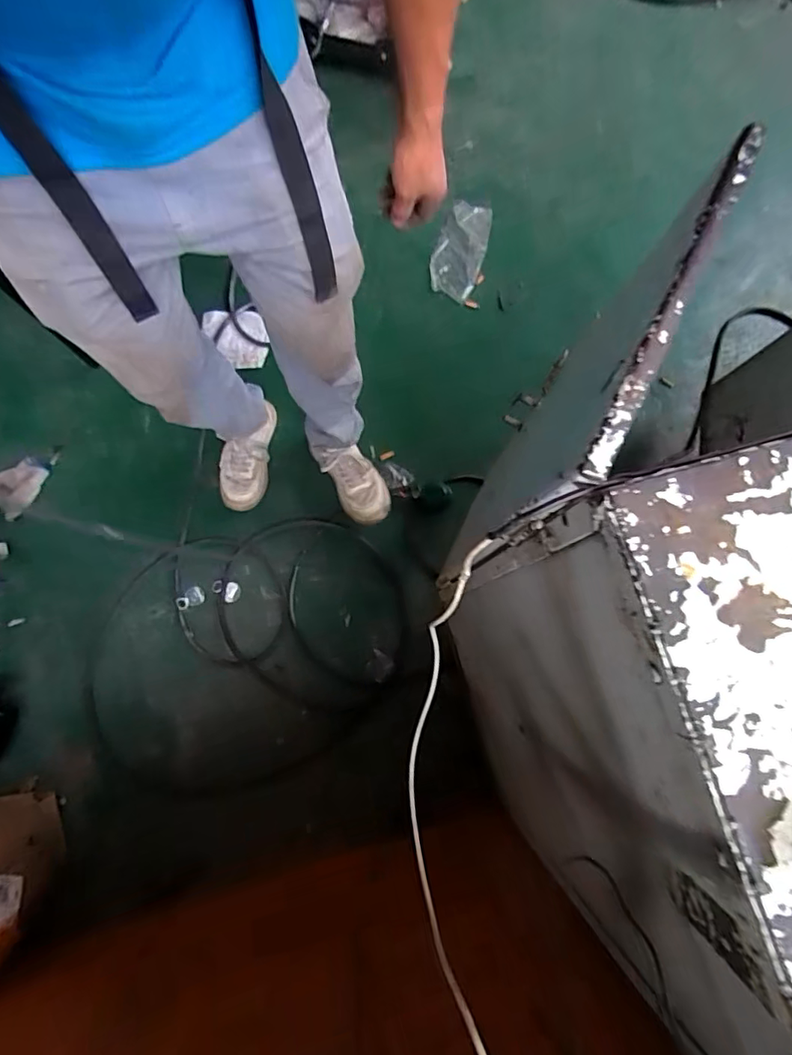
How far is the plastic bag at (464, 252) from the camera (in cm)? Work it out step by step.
Endpoints: (480, 205), (453, 301)
True span ≈ 25.5 cm
Apparent span = √((480 − 453)² + (301 − 205)²) = 100 px
Focal length ≈ 520 px
Distance = focal length × true span / apparent span = 520 × 25.5 / 100 = 132.6 cm
